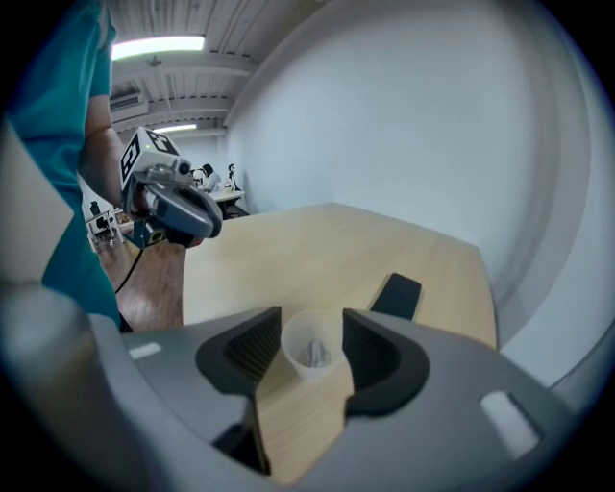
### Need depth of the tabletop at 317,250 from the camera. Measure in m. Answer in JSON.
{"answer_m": 0.437}

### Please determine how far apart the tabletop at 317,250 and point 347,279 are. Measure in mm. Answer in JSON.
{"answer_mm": 146}

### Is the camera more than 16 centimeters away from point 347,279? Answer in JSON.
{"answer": true}

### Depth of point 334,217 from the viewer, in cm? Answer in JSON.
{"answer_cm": 74.1}

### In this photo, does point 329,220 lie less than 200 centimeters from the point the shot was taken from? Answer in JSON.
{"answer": true}

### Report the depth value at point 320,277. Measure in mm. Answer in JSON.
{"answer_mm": 325}

